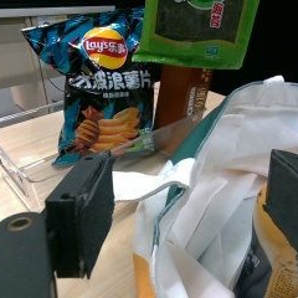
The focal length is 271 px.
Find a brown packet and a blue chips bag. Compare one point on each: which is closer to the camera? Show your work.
Brown packet: pixel (179, 93), depth ≈ 35.8 cm
Blue chips bag: pixel (104, 87), depth ≈ 32.5 cm
Comparison: 32.5 < 35.8
Closer: blue chips bag
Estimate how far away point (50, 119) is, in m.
0.477
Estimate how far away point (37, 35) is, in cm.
32.2
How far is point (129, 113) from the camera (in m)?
0.348
